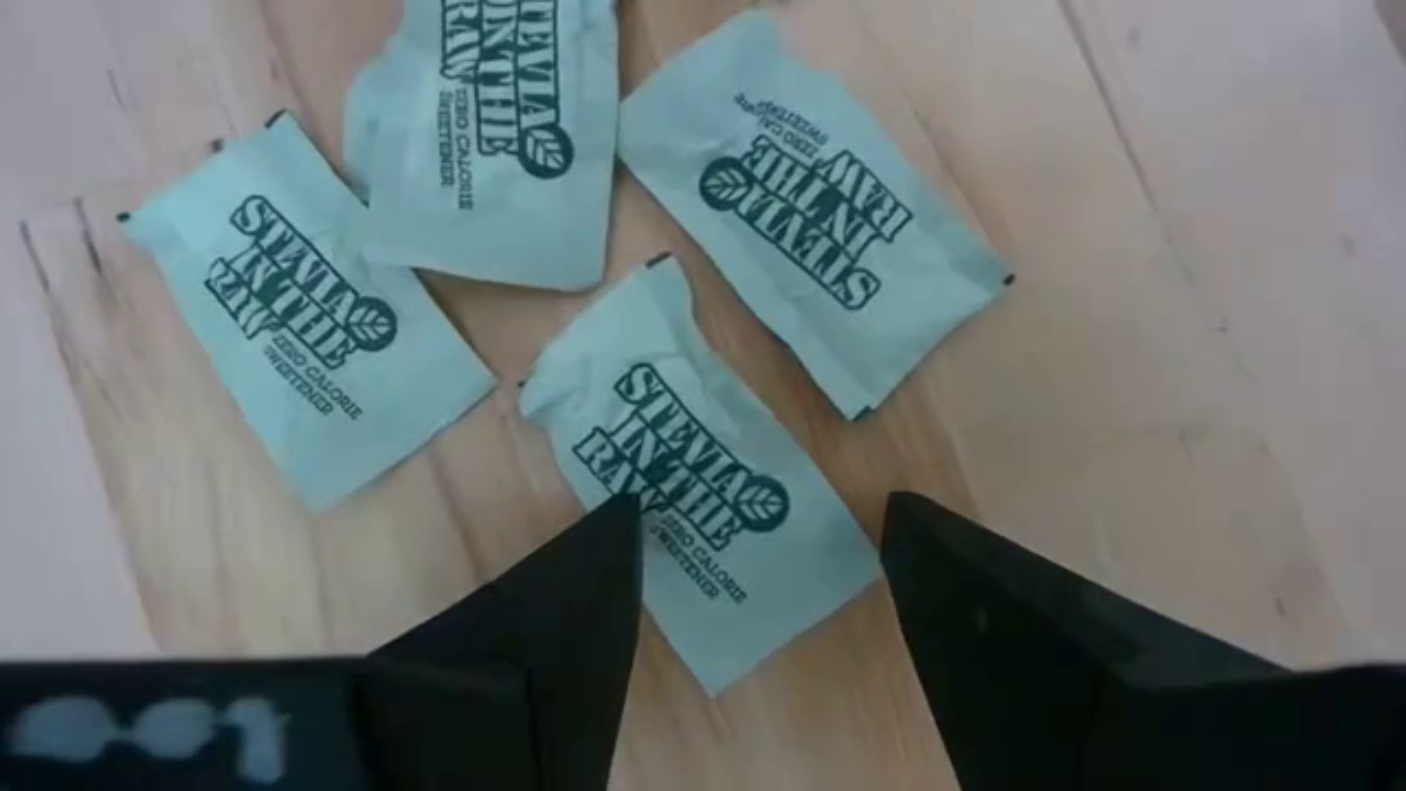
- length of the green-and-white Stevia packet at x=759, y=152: 6.0 cm
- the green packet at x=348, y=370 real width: 3.0 cm
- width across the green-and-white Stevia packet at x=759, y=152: 3.3 cm
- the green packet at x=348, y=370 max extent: 6.0 cm
